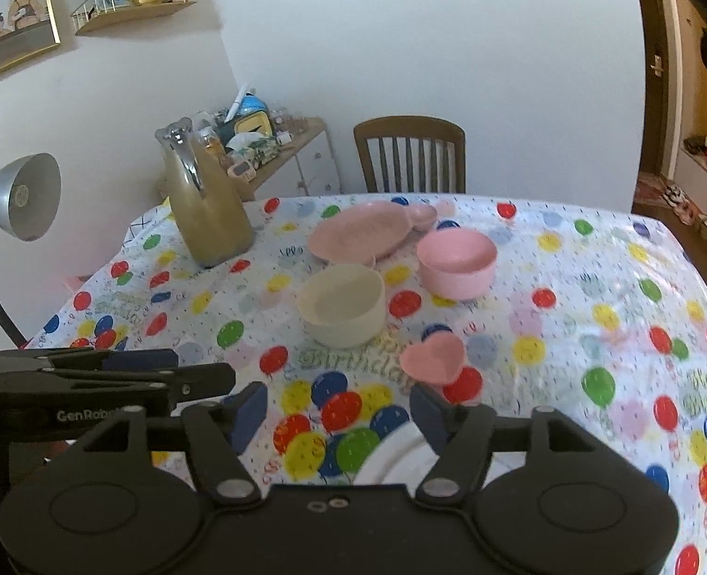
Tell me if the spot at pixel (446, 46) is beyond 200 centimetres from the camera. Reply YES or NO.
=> NO
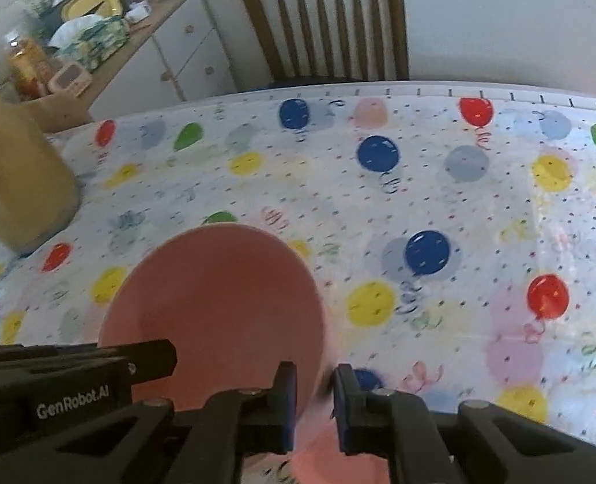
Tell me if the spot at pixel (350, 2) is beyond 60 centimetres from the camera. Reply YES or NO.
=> YES
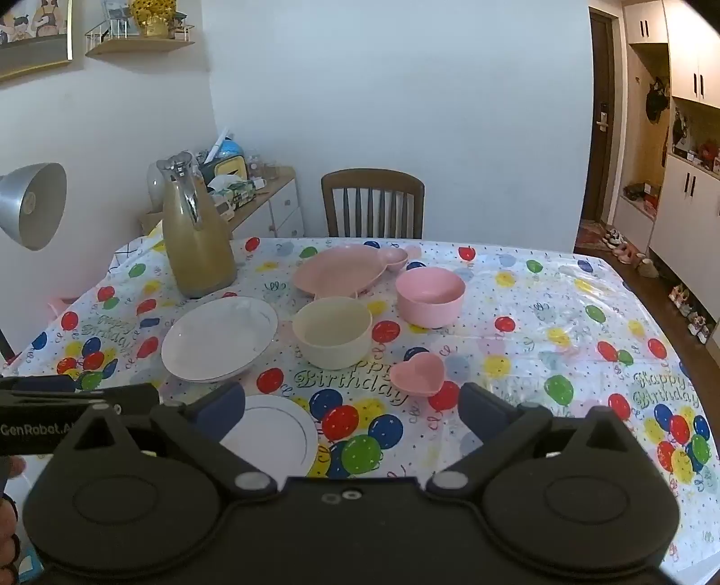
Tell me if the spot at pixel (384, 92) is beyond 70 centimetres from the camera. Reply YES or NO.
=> YES
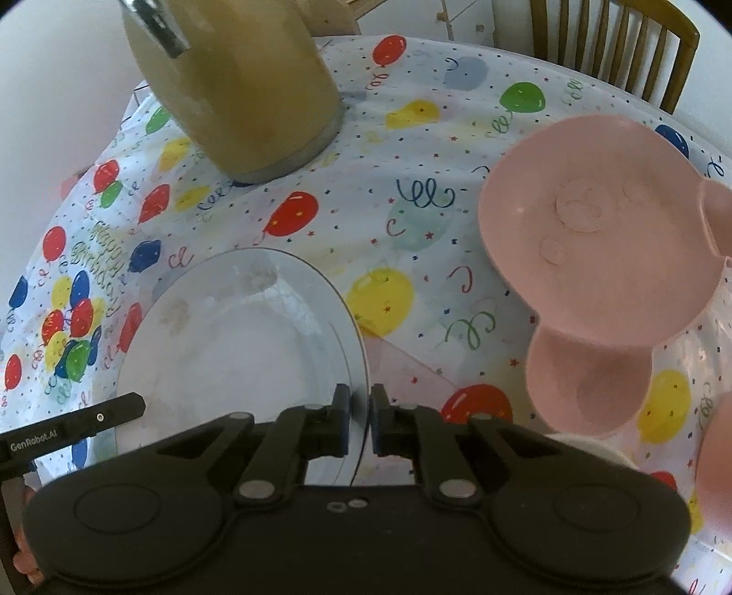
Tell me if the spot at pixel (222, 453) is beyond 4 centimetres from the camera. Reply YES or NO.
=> YES
